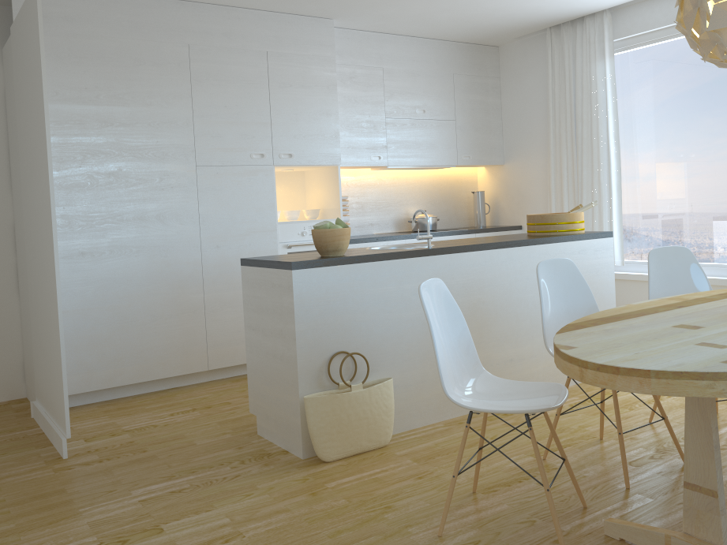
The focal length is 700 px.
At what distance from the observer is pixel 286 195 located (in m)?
5.93

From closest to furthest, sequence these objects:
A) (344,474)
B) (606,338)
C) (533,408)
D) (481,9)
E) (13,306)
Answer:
(606,338) < (533,408) < (344,474) < (13,306) < (481,9)

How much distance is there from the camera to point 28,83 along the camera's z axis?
3783mm

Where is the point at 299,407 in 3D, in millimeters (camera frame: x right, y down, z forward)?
(-305, 643, 3381)

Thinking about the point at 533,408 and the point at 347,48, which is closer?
the point at 533,408

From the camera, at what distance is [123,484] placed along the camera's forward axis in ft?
10.5

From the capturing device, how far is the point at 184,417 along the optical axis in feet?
13.8

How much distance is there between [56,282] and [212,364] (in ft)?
5.52

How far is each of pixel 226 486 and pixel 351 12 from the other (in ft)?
12.0

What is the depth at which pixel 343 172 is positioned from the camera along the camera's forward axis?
246 inches

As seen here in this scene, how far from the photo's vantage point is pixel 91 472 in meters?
3.38

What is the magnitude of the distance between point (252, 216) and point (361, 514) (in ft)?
9.35

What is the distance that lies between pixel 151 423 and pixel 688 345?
3.08 meters

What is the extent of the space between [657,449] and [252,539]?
1886mm

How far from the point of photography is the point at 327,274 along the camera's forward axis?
11.2 ft

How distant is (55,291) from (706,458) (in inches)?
118

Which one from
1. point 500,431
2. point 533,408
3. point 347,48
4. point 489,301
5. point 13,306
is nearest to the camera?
point 533,408

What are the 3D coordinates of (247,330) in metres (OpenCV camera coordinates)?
(-0.63, 0.31, 3.82)

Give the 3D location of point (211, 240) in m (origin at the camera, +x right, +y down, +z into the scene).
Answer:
(-1.08, -0.23, 4.98)

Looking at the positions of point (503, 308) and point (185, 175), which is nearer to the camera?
point (503, 308)

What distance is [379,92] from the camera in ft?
19.5

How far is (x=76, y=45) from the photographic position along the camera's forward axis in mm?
4408
